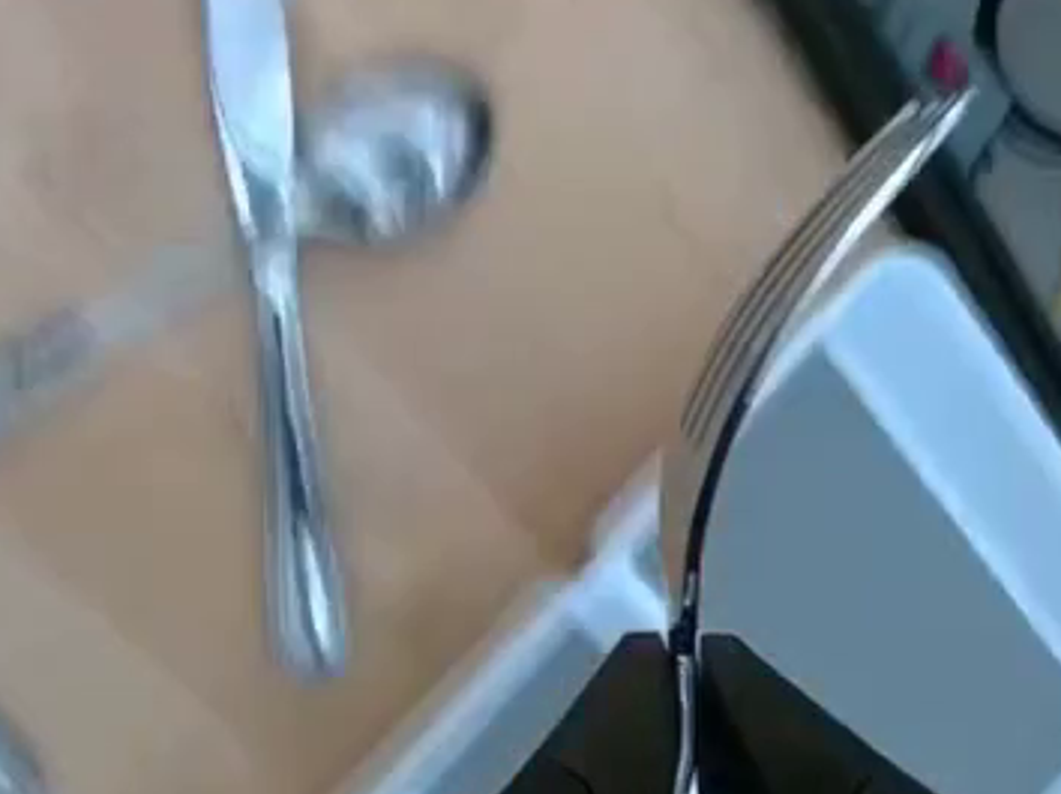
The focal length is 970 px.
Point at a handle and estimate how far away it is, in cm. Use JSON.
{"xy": [307, 585], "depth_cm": 25.7}
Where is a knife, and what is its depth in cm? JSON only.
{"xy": [247, 43], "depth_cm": 23.6}
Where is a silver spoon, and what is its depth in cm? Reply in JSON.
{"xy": [394, 166], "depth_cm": 25.3}
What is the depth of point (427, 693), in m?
0.274
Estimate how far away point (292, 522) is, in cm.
25.4
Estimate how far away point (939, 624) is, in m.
0.335
